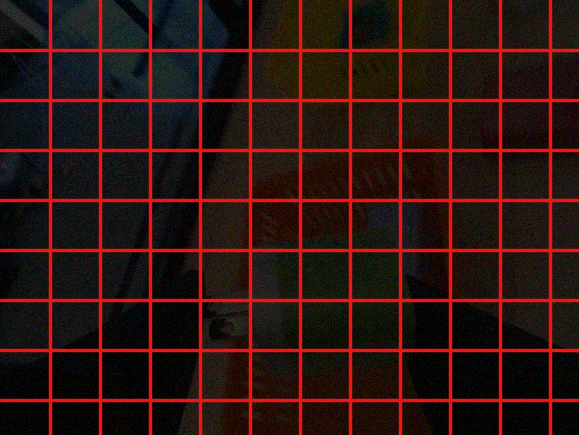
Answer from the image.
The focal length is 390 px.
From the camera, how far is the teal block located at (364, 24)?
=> approximately 12.5 in
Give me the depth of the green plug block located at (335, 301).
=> approximately 3.3 in
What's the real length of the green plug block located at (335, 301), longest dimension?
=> approximately 1.9 in
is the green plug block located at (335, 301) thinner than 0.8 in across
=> nope
